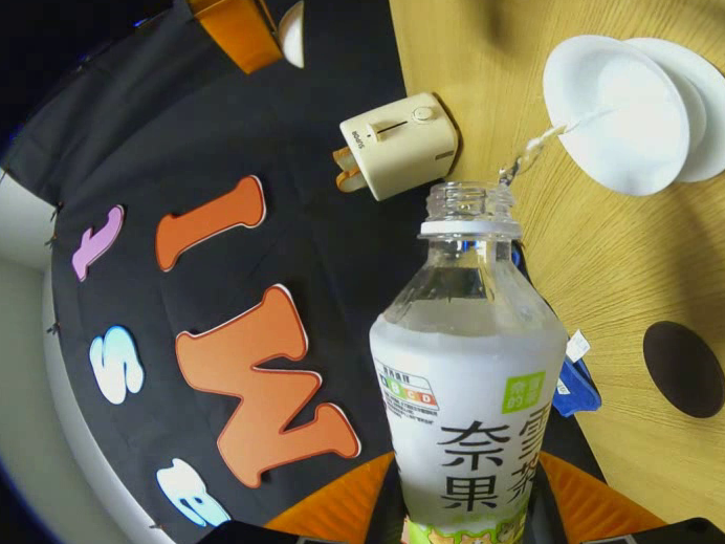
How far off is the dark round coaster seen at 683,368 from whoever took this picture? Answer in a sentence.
The dark round coaster seen at 683,368 is at a depth of 17.2 cm.

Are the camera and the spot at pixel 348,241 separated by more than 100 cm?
no

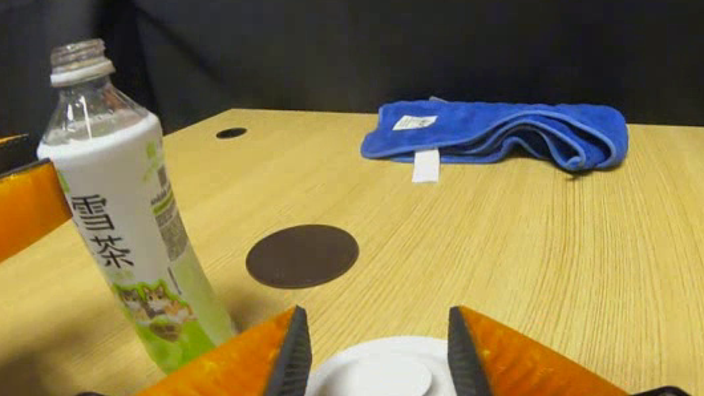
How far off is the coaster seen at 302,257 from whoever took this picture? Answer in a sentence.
The coaster seen at 302,257 is at a depth of 36.0 cm.

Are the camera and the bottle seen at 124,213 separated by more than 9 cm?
yes

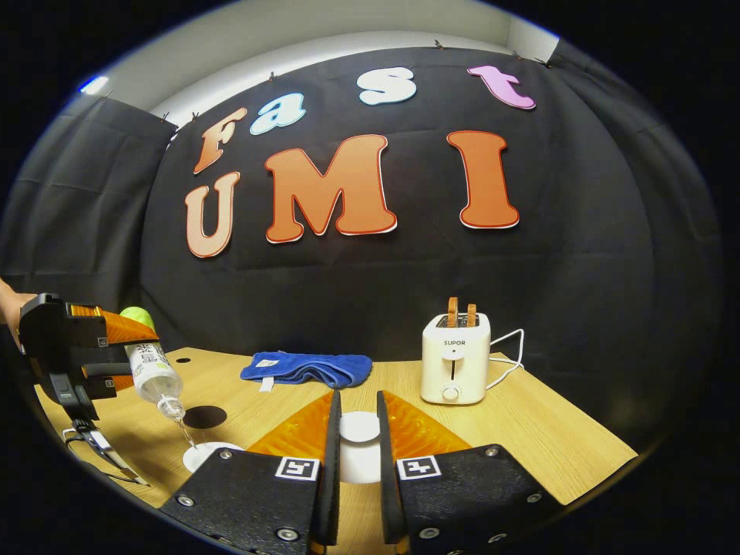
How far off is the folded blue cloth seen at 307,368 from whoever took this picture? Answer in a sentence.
The folded blue cloth seen at 307,368 is at a depth of 52.2 cm.

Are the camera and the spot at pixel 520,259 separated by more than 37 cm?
yes

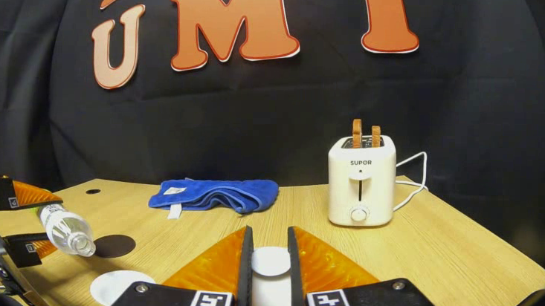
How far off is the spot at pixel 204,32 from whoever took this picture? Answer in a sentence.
The spot at pixel 204,32 is at a depth of 54.1 cm.

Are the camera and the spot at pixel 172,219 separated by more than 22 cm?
yes

